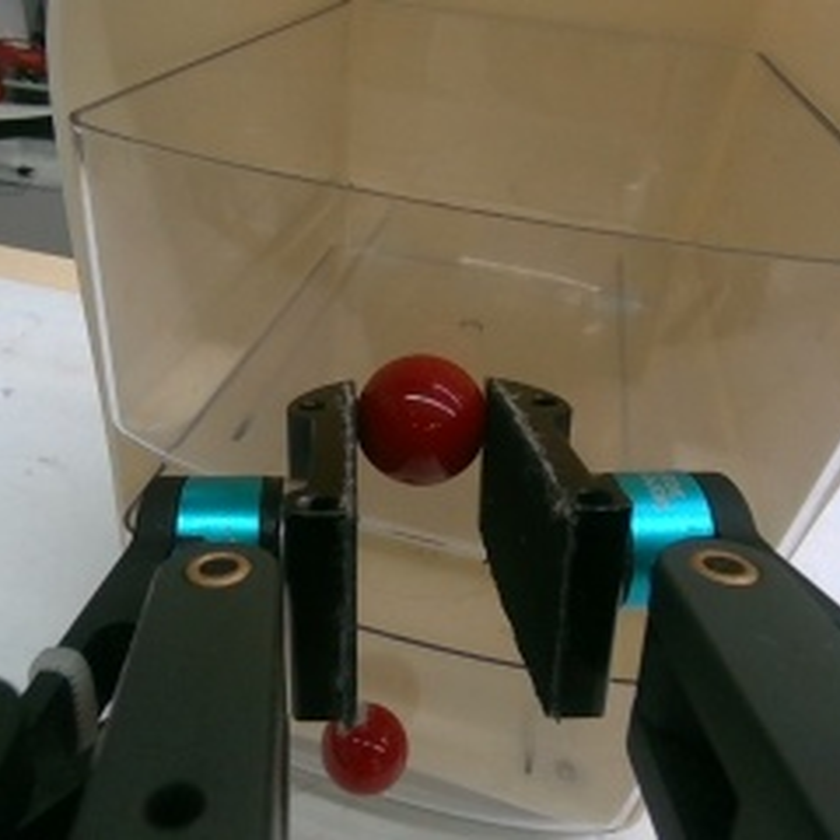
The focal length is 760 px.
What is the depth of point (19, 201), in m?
2.130
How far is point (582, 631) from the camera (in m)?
0.077
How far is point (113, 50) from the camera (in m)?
0.126
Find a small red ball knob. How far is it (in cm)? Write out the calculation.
Location: (365, 750)
Endpoints: (365, 705), (365, 792)
Span in the image = 792 - 705 = 87 px
Physical span: about 1.6 cm
Distance from the camera = focal length * physical span / span in the image = 760 * 1.6 / 87 = 14.0 cm
